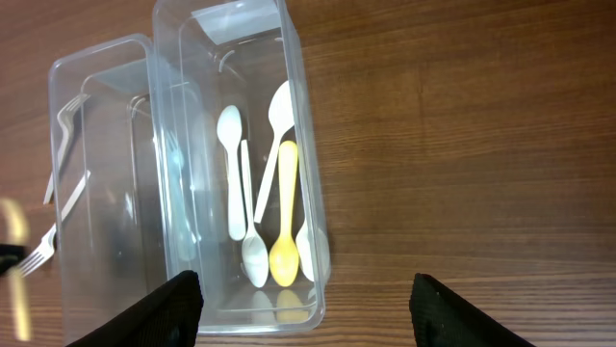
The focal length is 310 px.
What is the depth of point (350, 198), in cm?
34.3
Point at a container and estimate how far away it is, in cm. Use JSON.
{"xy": [141, 230], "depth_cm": 40.4}
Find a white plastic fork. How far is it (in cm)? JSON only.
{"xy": [41, 254], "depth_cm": 44.1}
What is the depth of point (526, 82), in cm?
30.9
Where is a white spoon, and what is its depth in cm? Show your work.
Position in the image: (229, 120)
Edge pixels: (228, 106), (233, 239)
Apparent span = sqrt((233 - 228)^2 + (239 - 106)^2) = 133 px
Real span: about 15.8 cm
Distance = focal length * real span / apparent span = 310 * 15.8 / 133 = 36.8 cm
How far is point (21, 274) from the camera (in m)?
0.448
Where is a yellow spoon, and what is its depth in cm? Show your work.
Position in the image: (283, 253)
Edge pixels: (284, 142), (284, 286)
Apparent span = 286 - 142 = 144 px
Real span: about 15.9 cm
Distance = focal length * real span / apparent span = 310 * 15.9 / 144 = 34.2 cm
